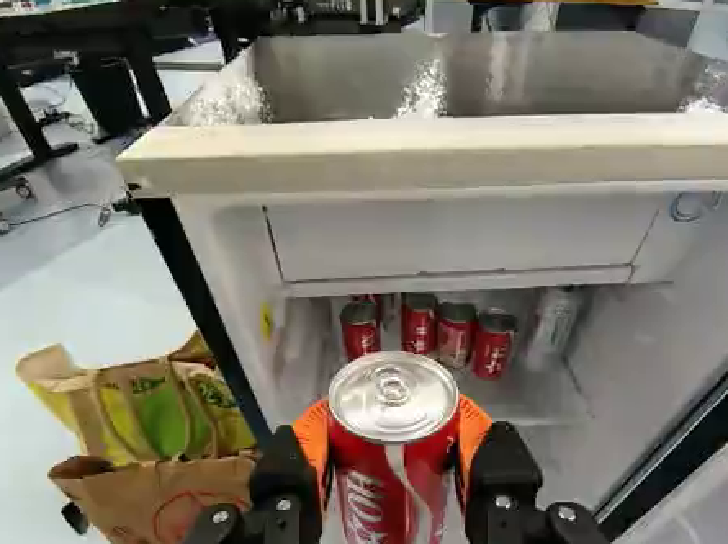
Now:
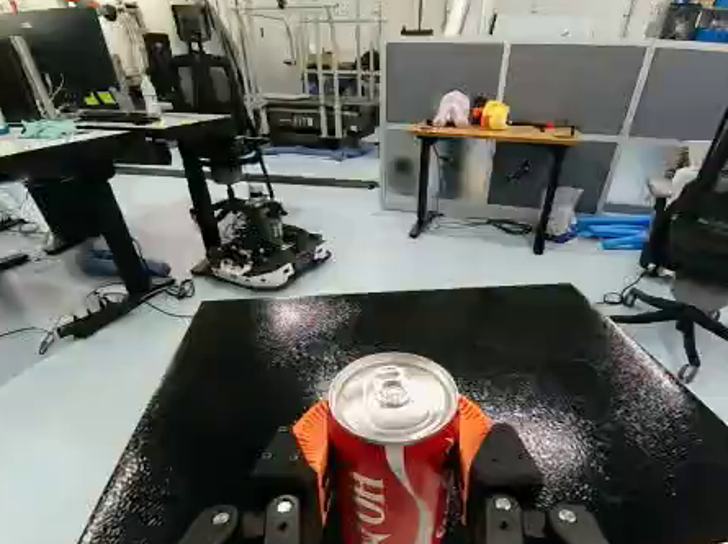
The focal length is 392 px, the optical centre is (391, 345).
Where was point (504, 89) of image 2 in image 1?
out of view
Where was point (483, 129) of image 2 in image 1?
out of view
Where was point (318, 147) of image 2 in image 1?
[358, 34]
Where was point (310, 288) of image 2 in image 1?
hidden
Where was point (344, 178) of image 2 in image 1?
hidden
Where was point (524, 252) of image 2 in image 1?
hidden
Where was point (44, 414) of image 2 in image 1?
[109, 274]
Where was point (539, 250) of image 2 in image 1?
hidden
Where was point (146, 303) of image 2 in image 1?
hidden
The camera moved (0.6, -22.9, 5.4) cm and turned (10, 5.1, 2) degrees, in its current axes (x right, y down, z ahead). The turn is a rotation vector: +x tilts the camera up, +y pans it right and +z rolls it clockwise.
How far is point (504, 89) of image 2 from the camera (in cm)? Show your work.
In image 1: out of view, so can't triangulate
Depth ≈ 257.1 cm
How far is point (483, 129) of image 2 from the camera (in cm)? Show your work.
In image 1: out of view, so can't triangulate
Depth ≈ 237.9 cm
